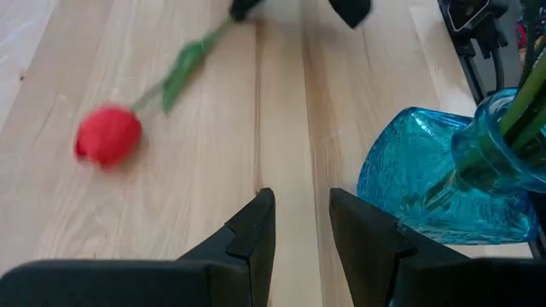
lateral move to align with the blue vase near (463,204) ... Right 7.7 cm
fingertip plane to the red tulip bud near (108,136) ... 8.7 cm
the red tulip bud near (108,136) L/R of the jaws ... Left
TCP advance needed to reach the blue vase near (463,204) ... 1.5 cm
